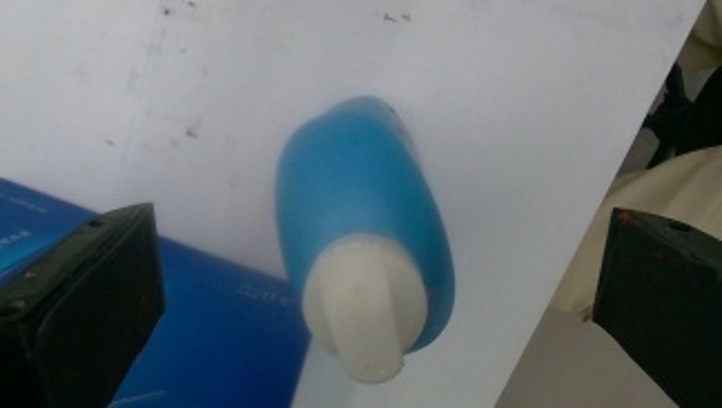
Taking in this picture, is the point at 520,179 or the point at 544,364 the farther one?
the point at 544,364

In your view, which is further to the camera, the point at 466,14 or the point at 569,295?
the point at 569,295

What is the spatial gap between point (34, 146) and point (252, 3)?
0.583 feet

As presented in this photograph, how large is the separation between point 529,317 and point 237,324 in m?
0.20

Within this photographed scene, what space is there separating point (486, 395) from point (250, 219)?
0.694ft

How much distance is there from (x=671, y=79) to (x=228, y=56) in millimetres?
686

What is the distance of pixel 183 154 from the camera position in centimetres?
31.3

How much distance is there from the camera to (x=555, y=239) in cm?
32.6

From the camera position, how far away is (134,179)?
0.32 meters

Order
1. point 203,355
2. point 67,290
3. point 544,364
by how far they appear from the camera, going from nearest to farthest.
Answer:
point 67,290 < point 203,355 < point 544,364

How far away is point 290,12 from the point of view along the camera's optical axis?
0.30 metres

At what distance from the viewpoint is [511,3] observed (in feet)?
0.98

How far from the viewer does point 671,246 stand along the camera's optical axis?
8.2 cm

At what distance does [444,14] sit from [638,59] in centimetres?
12.0

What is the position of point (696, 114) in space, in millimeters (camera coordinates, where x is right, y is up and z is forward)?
(363, 97, 545)

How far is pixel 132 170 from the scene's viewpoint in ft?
1.03

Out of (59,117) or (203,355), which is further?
(59,117)

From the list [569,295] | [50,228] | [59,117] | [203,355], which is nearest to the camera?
[203,355]

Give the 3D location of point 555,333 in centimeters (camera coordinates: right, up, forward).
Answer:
(41.1, -27.4, 106.1)

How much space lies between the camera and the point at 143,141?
311mm

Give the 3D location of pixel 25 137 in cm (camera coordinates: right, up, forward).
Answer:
(-22.8, 4.5, 31.1)

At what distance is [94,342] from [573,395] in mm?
1215

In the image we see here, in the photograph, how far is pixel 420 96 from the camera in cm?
31.1
